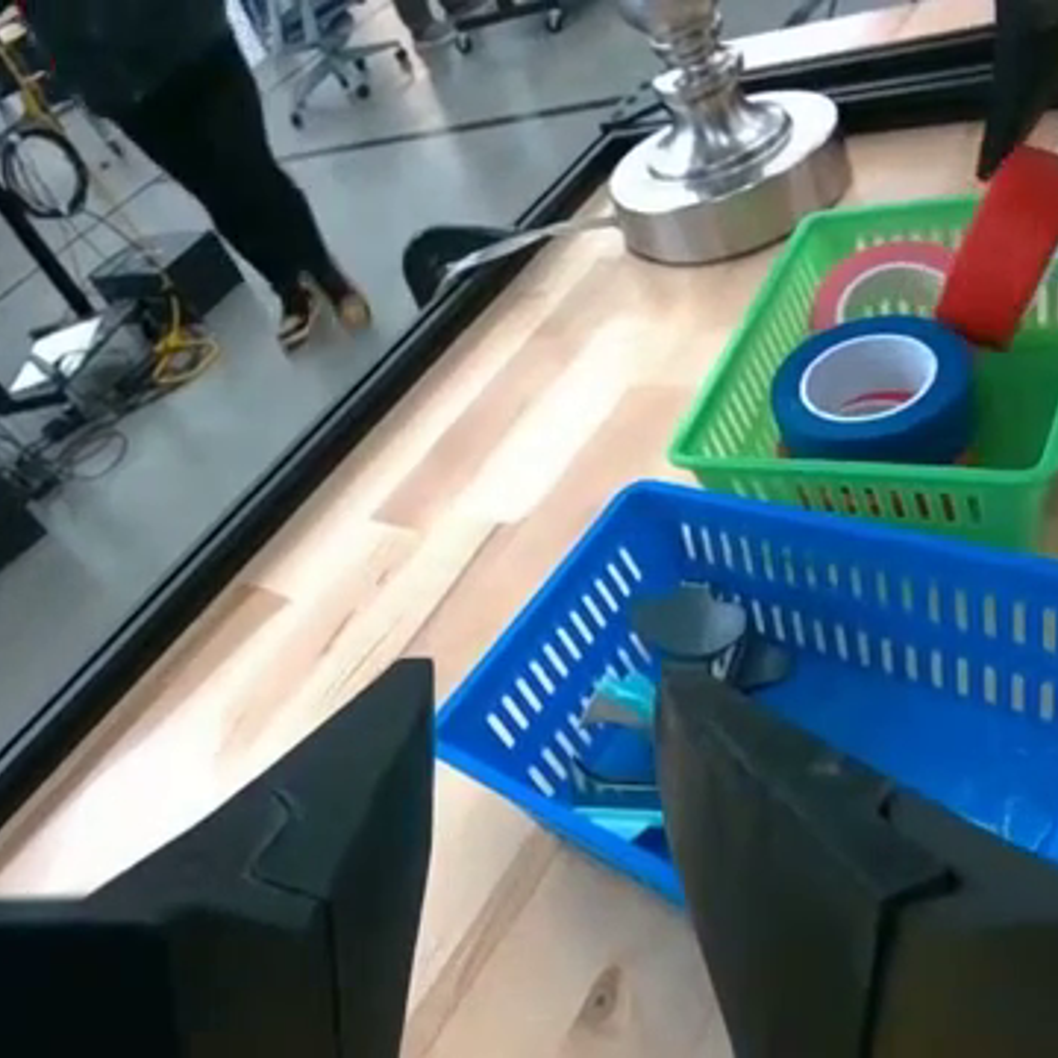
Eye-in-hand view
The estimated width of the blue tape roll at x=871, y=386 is 6.3 cm.
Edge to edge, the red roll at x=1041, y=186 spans 2.6 cm.
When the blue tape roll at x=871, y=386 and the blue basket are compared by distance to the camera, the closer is the blue basket.
